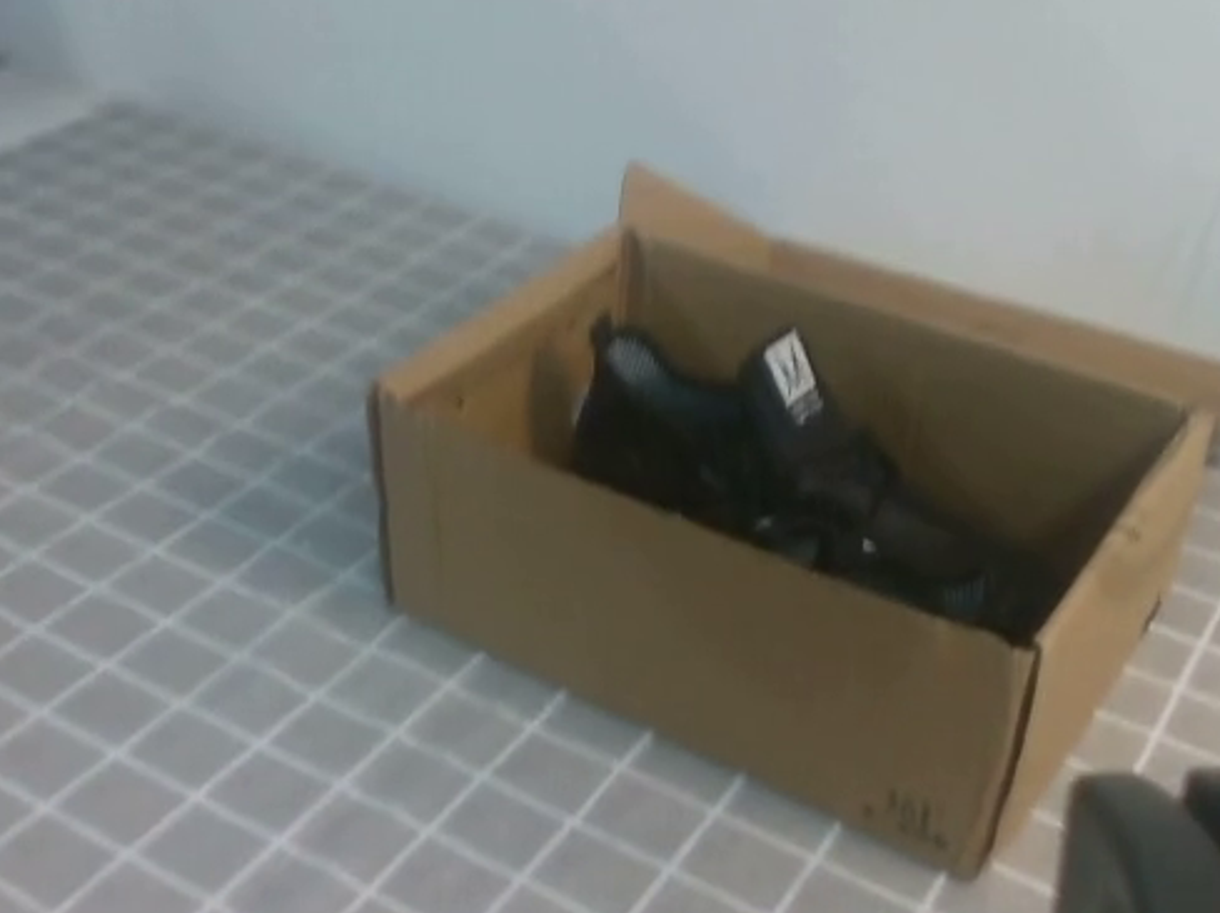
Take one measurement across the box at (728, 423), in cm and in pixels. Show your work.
Actual span ≈ 34.4 cm
Edges: (487, 309), (1145, 621)
Span in pixels = √((1145 - 487)² + (621 - 309)²) = 728 px
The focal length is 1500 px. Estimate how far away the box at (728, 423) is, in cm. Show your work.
Depth = focal length × actual span / span in pixels = 1500 × 34.4 / 728 = 70.9 cm
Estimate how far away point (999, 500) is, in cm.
75.1
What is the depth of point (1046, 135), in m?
0.849
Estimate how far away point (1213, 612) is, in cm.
76.7
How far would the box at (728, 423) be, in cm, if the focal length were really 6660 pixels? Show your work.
Depth = focal length × actual span / span in pixels = 6660 × 34.4 / 728 = 314.7 cm
